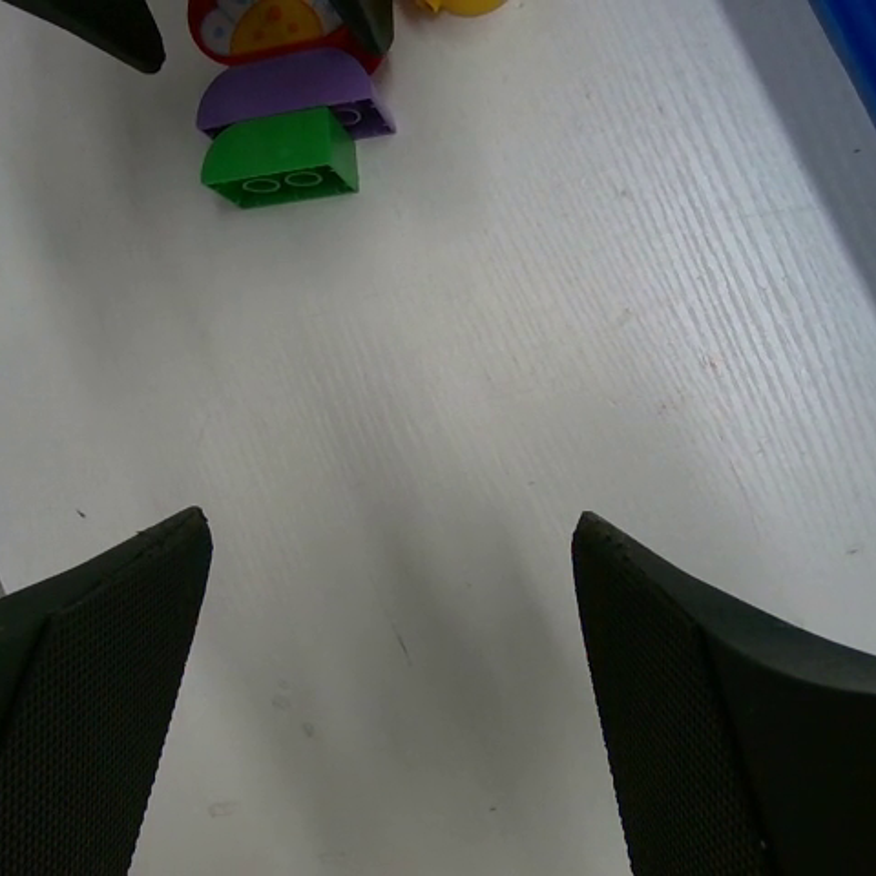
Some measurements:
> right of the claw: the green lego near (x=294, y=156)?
No.
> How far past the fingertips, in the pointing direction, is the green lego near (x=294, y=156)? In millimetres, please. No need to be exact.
145 millimetres.
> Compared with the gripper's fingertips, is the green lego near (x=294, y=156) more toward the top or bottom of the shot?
Top.
